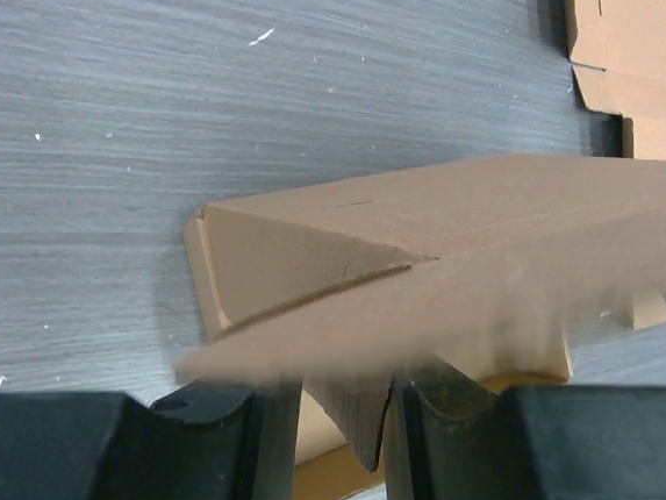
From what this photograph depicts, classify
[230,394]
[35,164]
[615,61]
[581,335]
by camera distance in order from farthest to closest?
[615,61]
[581,335]
[35,164]
[230,394]

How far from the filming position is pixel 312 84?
13.45 inches

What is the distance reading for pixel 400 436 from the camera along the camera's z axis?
0.078 metres

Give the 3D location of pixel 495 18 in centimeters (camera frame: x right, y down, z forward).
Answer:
(15.6, -22.2, 43.6)

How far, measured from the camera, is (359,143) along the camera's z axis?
0.358 m

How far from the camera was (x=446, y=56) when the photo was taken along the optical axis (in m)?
0.404

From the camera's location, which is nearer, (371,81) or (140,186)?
(140,186)

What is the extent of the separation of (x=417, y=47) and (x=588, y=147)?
0.237 metres

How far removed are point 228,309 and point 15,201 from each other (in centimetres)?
13.2

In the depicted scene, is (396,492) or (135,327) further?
(135,327)

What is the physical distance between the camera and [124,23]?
0.936ft

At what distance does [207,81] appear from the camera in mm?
307

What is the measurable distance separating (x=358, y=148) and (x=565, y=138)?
25.5 cm

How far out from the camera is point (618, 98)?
0.516 m

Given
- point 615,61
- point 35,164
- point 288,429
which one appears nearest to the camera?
point 288,429

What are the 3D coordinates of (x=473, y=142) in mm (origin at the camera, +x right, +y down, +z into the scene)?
(128, -97, 412)

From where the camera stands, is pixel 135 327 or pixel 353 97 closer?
pixel 135 327

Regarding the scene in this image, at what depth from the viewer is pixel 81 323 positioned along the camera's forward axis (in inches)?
10.41

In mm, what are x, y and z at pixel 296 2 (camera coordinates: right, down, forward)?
(-27, -183, 340)

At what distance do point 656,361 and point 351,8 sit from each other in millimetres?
521

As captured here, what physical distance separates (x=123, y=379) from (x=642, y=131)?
1.913 ft

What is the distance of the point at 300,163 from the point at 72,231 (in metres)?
0.154

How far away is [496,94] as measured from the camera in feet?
1.410
